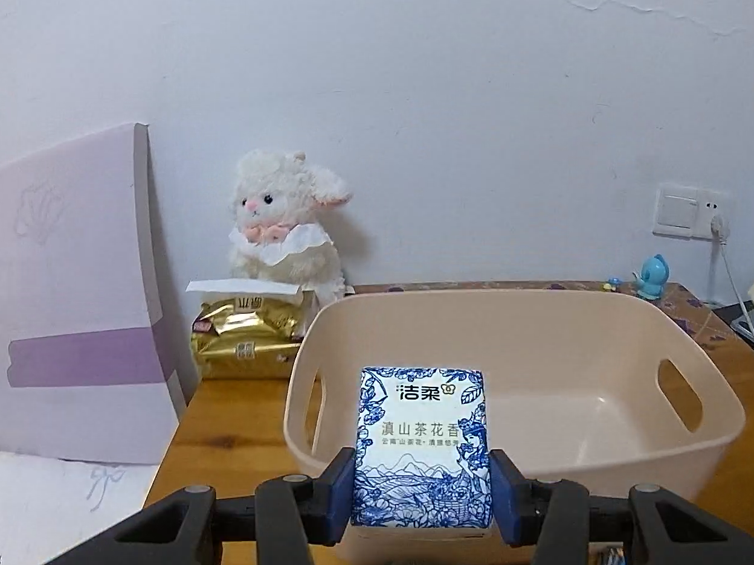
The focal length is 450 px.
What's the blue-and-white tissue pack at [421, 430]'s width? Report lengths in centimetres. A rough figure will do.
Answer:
4 centimetres
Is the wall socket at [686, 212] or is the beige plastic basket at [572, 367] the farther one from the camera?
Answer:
the wall socket
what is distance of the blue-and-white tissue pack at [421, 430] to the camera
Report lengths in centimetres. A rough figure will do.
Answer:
15 centimetres
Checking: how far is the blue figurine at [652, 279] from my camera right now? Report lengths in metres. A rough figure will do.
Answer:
0.64 metres
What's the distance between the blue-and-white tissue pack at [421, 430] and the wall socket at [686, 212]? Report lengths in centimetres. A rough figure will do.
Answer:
73 centimetres
